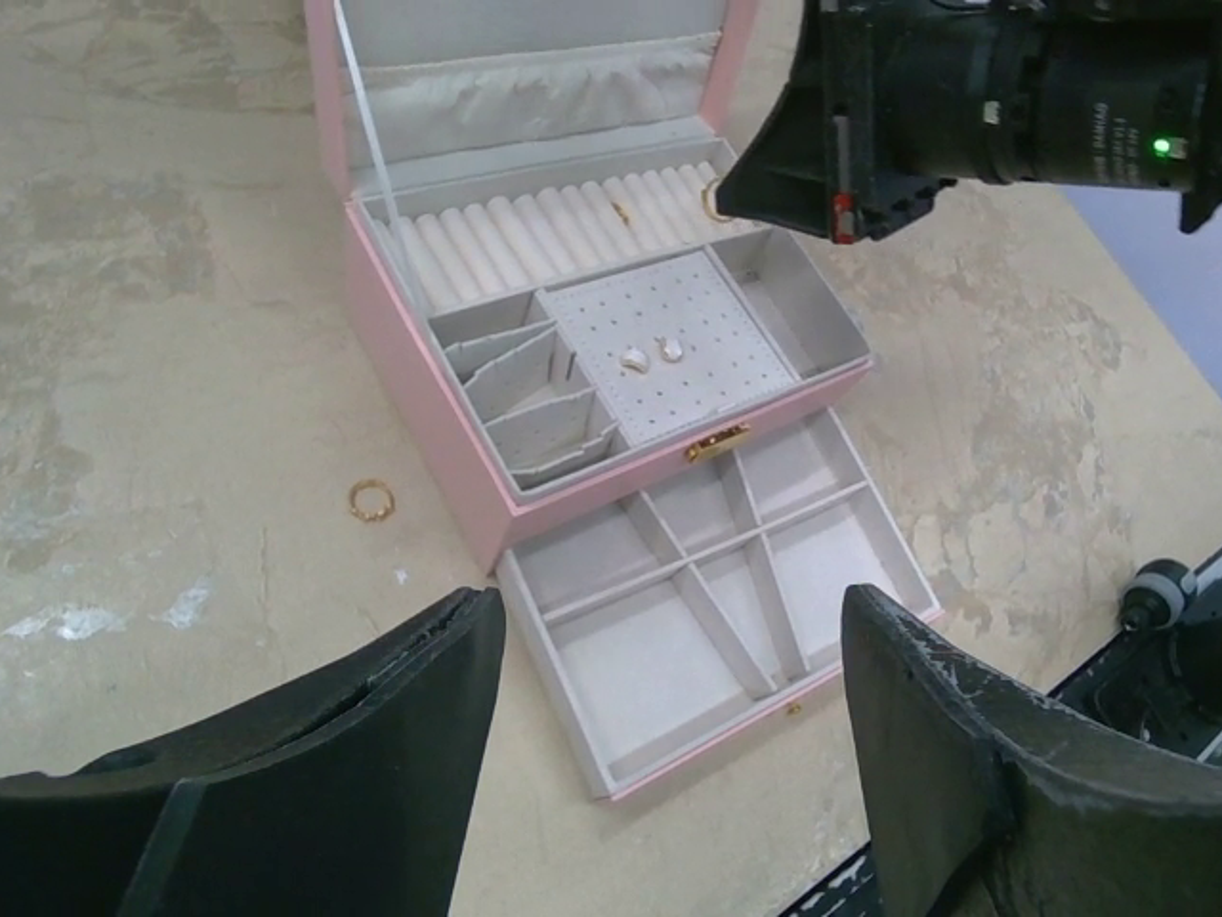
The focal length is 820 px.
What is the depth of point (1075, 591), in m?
0.557
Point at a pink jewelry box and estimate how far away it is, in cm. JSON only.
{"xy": [613, 335], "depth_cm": 40.7}
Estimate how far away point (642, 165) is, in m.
0.472
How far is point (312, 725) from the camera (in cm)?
8.2
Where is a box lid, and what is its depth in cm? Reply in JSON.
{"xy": [512, 71], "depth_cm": 39.5}
